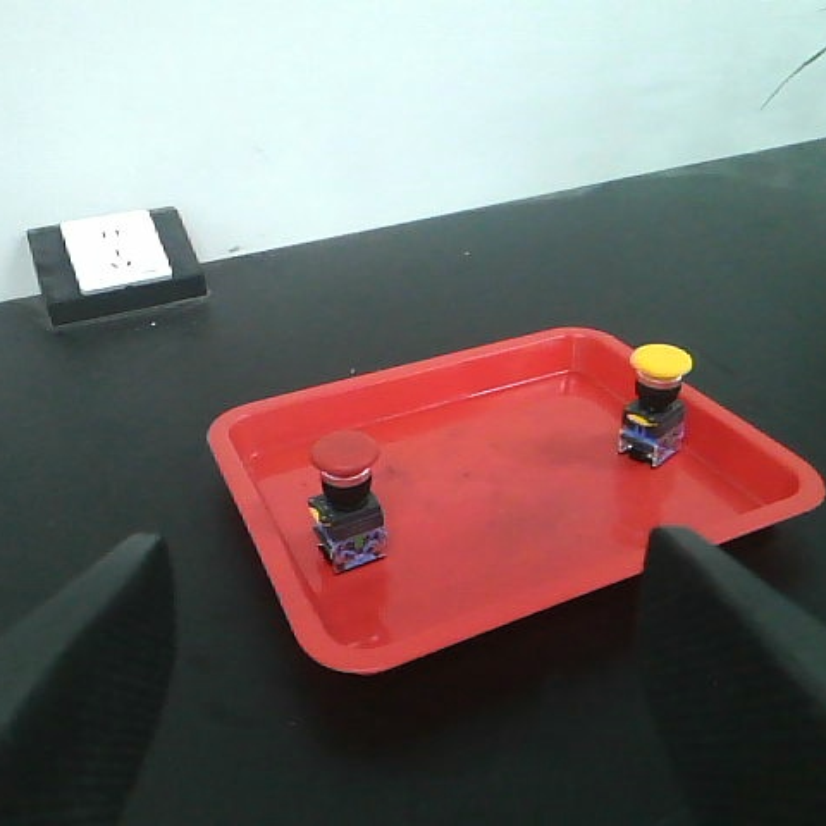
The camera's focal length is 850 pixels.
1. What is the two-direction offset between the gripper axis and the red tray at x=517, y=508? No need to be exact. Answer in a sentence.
It's 7 centimeters to the right and 21 centimeters down in the gripper's frame.
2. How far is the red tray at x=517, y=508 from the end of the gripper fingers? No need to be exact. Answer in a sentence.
It's 43 centimeters.
